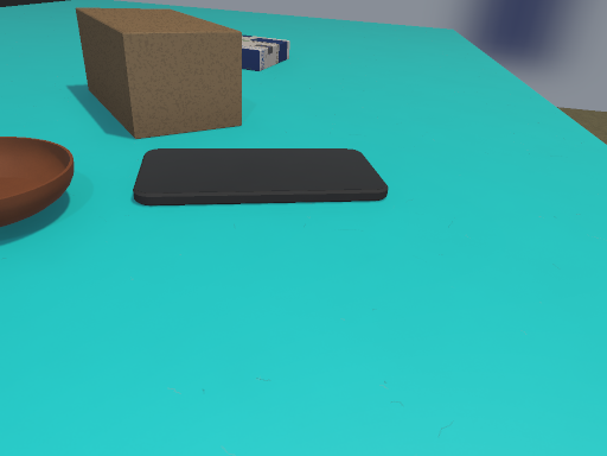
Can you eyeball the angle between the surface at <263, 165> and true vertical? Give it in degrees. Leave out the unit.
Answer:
90
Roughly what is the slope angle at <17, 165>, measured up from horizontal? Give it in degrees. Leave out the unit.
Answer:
42
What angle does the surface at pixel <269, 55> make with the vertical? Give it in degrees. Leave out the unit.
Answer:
1
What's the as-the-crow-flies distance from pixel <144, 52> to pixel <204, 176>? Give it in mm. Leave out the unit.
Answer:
120
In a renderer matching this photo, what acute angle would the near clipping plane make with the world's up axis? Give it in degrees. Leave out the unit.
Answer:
30
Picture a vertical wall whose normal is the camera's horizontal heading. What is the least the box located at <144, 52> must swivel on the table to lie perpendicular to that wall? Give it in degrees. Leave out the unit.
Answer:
36
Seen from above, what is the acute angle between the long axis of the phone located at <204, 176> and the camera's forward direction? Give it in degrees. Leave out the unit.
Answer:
78
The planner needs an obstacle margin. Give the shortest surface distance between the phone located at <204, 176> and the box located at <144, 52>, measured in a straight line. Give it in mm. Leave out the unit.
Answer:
45
